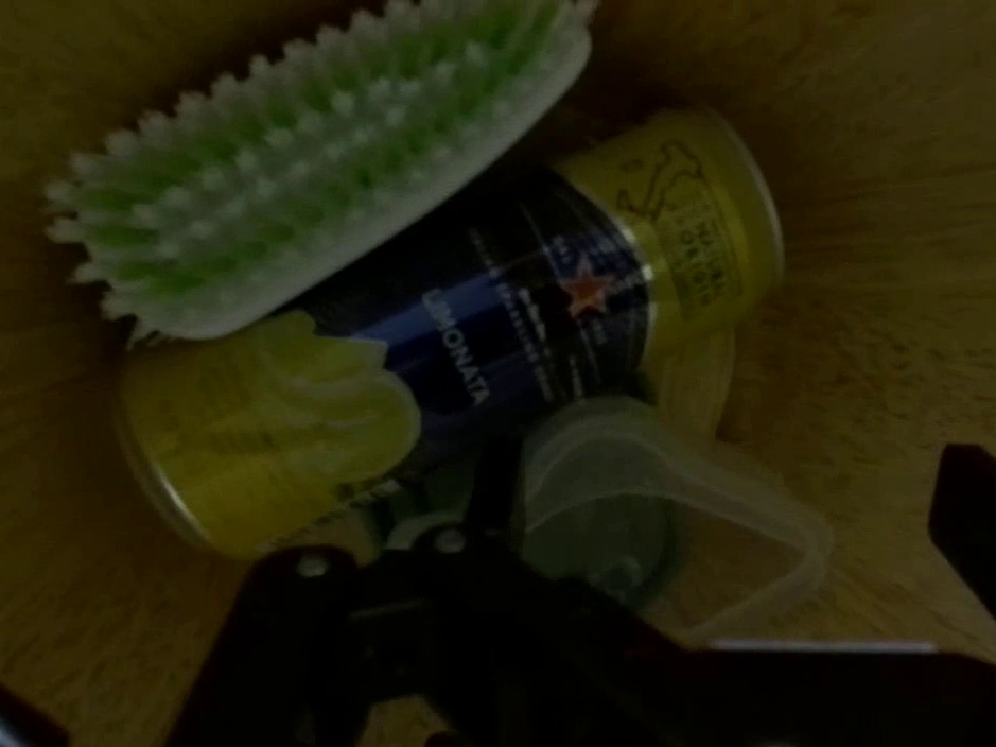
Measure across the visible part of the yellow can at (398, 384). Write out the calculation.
Real span ≈ 14.4 cm
Edge pixels: (155, 500), (772, 208)
Span in pixels = sqrt((772 - 155)^2 + (500 - 208)^2) = 683 px
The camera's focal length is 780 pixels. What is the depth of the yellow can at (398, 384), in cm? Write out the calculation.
Distance from the camera = focal length * real span / span in pixels = 780 * 14.4 / 683 = 16.4 cm
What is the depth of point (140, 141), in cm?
13.1
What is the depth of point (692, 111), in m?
0.17
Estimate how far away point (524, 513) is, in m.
0.16
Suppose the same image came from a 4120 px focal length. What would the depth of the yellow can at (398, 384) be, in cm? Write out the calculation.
Distance from the camera = focal length * real span / span in pixels = 4120 * 14.4 / 683 = 86.9 cm
